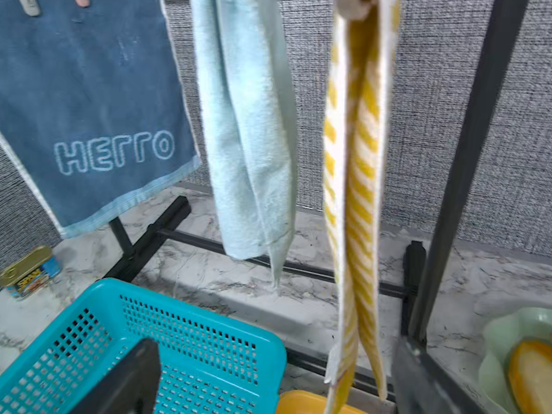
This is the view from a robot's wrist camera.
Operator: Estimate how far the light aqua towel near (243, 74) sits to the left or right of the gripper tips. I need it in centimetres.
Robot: 2.7 to the left
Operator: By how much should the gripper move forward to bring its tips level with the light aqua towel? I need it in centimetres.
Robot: 17.4
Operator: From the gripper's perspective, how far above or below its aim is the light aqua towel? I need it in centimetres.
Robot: 5.3 up
